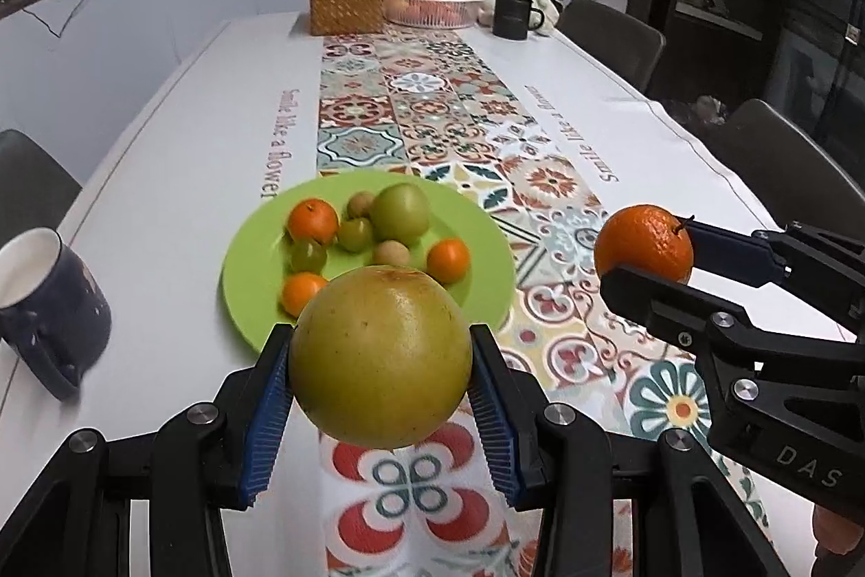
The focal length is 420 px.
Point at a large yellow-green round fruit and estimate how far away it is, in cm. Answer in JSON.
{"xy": [378, 350], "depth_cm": 8.9}
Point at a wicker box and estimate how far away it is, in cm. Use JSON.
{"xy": [344, 5], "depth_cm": 81.0}
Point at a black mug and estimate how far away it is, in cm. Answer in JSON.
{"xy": [512, 9], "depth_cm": 82.1}
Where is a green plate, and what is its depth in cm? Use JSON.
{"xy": [253, 273], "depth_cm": 31.0}
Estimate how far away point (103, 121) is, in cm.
115.3
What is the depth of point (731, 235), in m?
0.122
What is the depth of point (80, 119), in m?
1.019
